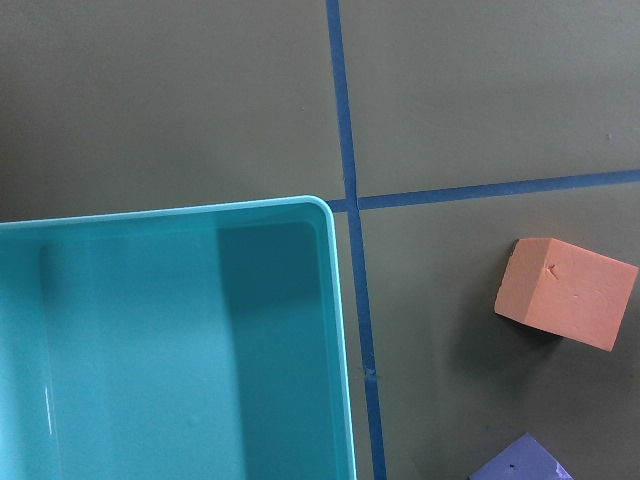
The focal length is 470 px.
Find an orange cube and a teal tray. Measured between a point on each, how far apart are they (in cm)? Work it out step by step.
Orange cube: pixel (567, 290), depth ≈ 31.0 cm
Teal tray: pixel (172, 342), depth ≈ 36.5 cm
Gap across the image ≈ 28.5 cm
Depth gap = 36.5 − 31.0 = 5.5 cm
Total distance = √(gap across the image² + depth gap²) = √(28.5² + 5.5²) = 29.0 cm
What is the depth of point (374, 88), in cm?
36.5
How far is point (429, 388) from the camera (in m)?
0.37
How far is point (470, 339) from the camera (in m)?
0.37
